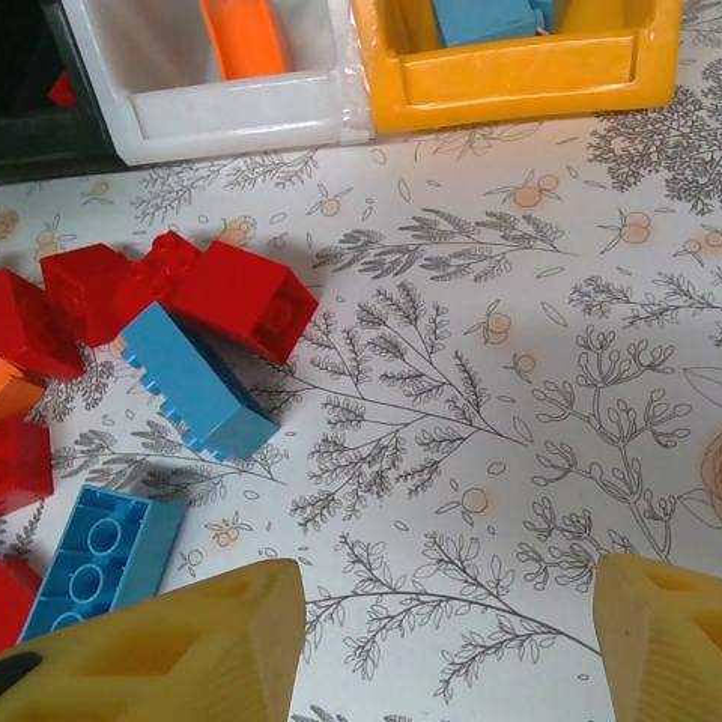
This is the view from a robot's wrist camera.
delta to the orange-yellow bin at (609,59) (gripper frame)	right 0.064 metres / up 0.082 metres / forward 0.178 metres
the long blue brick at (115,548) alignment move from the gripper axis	left 0.116 metres / down 0.075 metres
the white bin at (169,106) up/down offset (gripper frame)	up 0.065 metres
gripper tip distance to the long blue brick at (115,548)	0.165 metres
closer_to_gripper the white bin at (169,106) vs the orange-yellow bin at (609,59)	the orange-yellow bin
